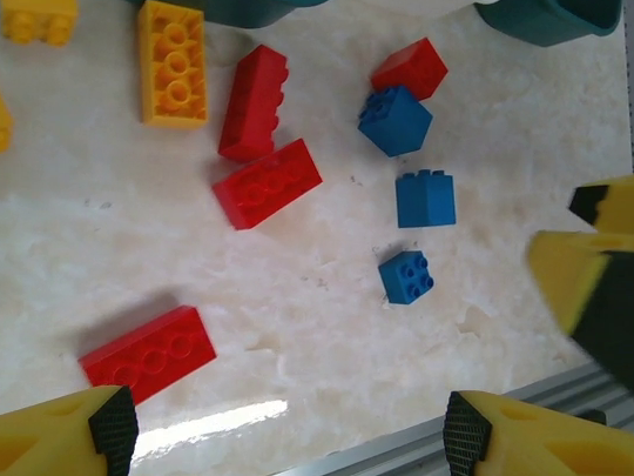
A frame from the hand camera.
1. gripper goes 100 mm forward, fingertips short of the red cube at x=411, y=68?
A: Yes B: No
A
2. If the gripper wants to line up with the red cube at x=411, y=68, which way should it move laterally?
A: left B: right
B
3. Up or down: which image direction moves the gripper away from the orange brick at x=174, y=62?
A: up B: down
B
